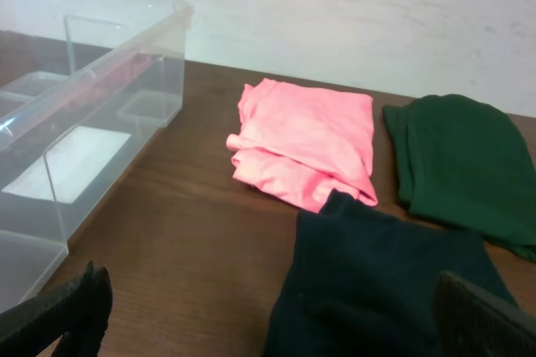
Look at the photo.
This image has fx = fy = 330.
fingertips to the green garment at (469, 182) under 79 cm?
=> Yes.
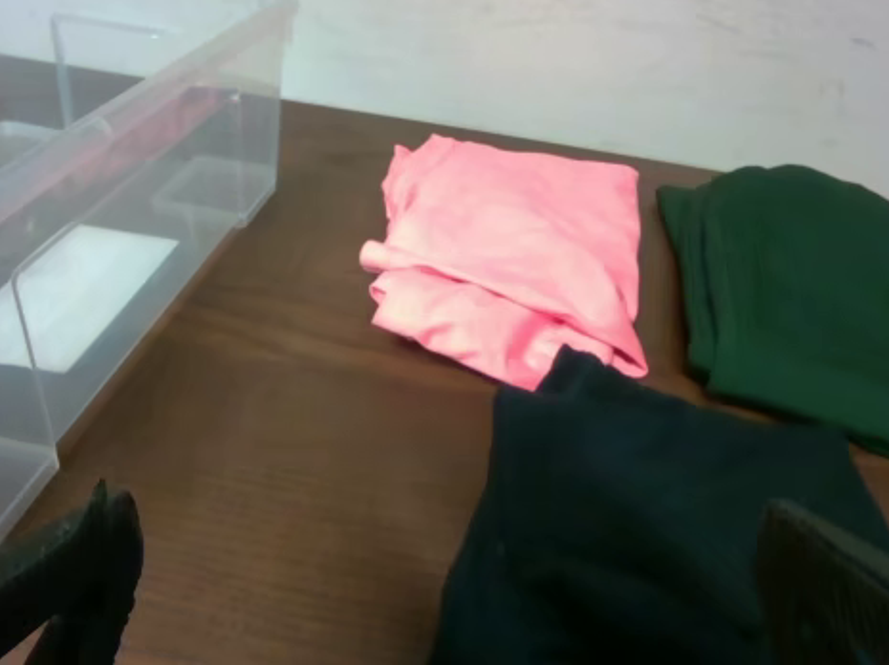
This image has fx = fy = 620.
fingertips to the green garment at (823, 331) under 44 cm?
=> Yes.
